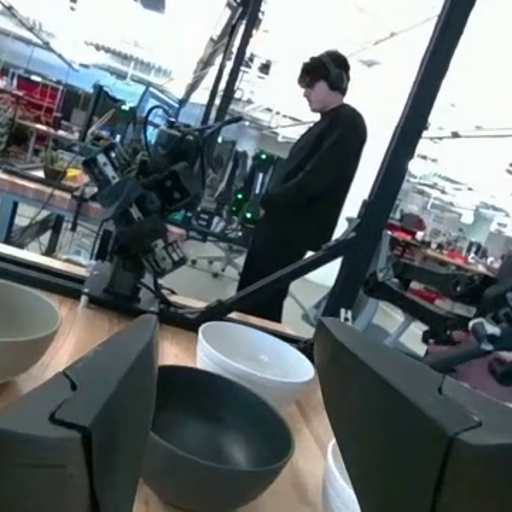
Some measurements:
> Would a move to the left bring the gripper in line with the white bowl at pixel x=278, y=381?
No.
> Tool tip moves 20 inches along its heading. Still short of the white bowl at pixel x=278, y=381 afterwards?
No.
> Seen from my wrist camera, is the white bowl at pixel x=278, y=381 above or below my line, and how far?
Down 9.7 inches.
